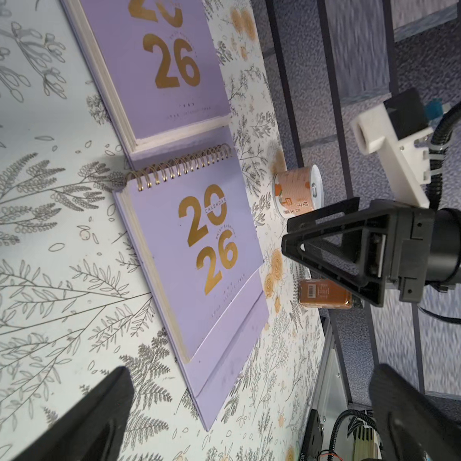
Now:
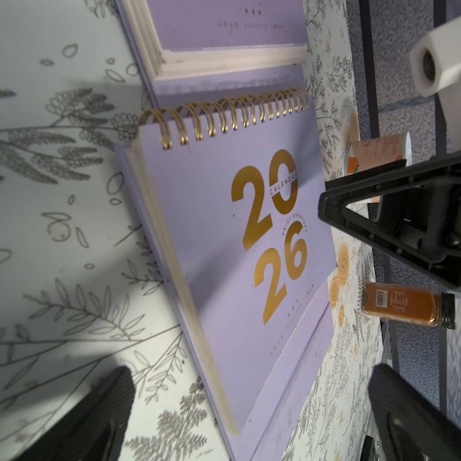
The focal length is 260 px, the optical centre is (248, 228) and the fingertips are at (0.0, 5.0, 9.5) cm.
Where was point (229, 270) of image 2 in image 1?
[178, 258]
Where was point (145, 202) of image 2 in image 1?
[130, 220]
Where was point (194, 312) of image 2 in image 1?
[160, 285]
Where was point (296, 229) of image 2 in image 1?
[227, 235]
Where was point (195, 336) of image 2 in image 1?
[161, 300]
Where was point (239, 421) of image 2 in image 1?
[189, 353]
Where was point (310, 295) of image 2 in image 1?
[242, 281]
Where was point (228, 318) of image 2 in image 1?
[180, 288]
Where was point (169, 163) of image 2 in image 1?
[142, 198]
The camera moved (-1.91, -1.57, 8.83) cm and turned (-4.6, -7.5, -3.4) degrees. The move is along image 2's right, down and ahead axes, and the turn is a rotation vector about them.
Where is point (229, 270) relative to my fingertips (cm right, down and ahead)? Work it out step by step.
In image 1: (178, 258)
Lens distortion: small
Without the rotation = (178, 258) rotated by (4.6, 7.5, 3.4) degrees = (213, 233)
Disparity in y = 233 - 270 = -37 px
Pixels from centre = 233 - 228 = 5 px
Depth = (focal length * move down - pixels from centre * move ahead) / disparity = (260 * (-1.57) - 5 * 8.83) / (-37) = (-408.2 - 44.15) / (-37) = -452.35 / (-37) = 12.2 cm
Right of the camera ≈ -0.9 cm
Down from the camera ≈ 1.8 cm
From the fingertips = (right, down, depth) - fingertips = (-0.9, 1.8, 12.2) - (0.0, 5.0, 9.5) = (-0.9, -3.2, 2.7) cm
Would the fingertips close on that exact spot? no
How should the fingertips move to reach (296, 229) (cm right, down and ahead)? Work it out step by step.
In image 1: (227, 235)
Lens distortion: small
Without the rotation = (227, 235) rotated by (4.6, 7.5, 3.4) degrees = (261, 214)
Disparity in x = 261 - 296 = -35 px
Pixels from centre = 261 - 248 = 13 px
Depth = (focal length * move right - pixels from centre * move ahead) / disparity = (260 * (-1.91) - 13 * 8.83) / (-35) = (-496.6 - 114.79) / (-35) = -611.39 / (-35) = 17.5 cm
Right of the camera = (x - centre x) * depth / focal length = (296 - 248) * 17.5 / 260 = 3.2 cm
Down from the camera = (y - centre y) * depth / focal length = (229 - 228) * 17.5 / 260 = 0.1 cm
From the fingertips = (right, down, depth) - fingertips = (3.2, 0.1, 17.5) - (0.0, 5.0, 9.5) = (3.2, -4.9, 8.0) cm
Would the fingertips close on that exact spot? no
